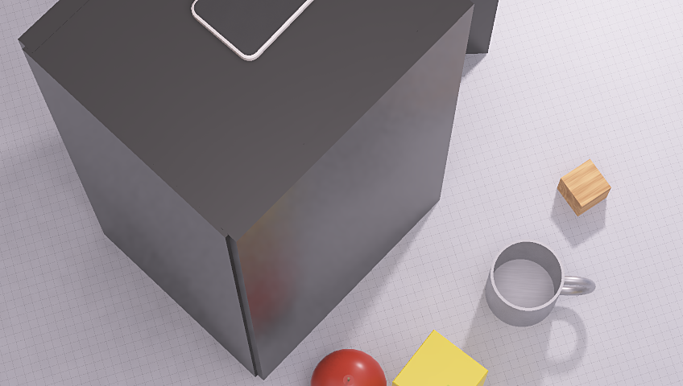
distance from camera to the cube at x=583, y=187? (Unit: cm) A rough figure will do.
208
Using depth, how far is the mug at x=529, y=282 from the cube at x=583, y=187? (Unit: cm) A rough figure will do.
12
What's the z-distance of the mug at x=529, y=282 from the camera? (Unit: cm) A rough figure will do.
209
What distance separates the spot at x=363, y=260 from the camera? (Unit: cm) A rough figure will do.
201
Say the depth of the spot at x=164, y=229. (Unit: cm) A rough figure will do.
173
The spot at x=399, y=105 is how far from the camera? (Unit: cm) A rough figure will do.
163
